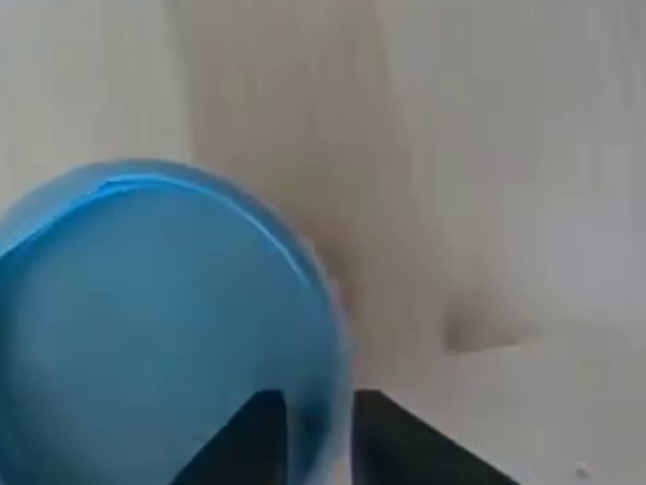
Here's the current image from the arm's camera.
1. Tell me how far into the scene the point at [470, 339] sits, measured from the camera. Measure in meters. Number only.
0.155
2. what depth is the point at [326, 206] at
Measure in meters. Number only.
0.160
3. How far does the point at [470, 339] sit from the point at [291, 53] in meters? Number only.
0.075
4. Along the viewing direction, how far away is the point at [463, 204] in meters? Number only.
0.157
